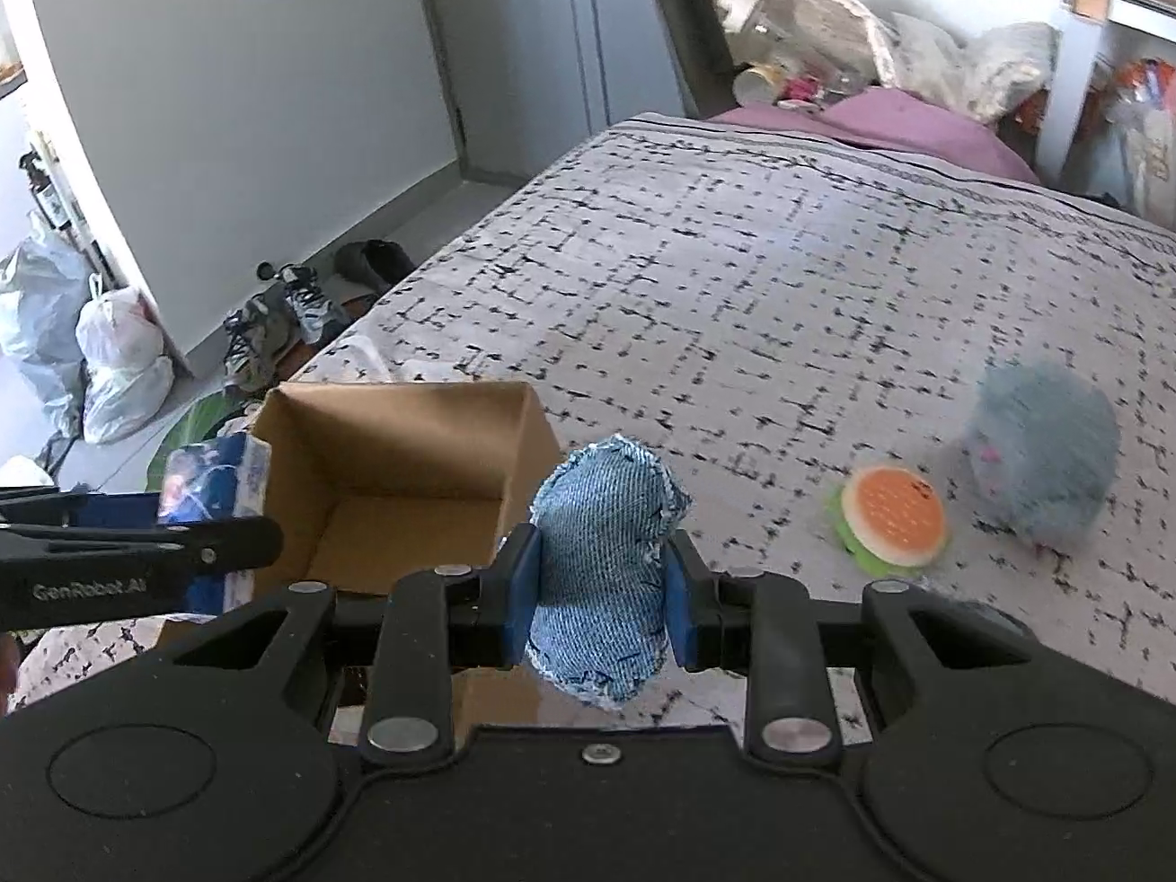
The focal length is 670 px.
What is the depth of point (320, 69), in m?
1.312
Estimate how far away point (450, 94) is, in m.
1.646
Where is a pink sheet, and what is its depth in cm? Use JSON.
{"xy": [884, 118], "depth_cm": 69.2}
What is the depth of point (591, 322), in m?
0.495
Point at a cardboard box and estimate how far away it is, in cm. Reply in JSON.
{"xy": [390, 483], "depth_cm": 37.4}
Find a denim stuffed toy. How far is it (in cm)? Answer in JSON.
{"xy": [609, 507], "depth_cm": 13.3}
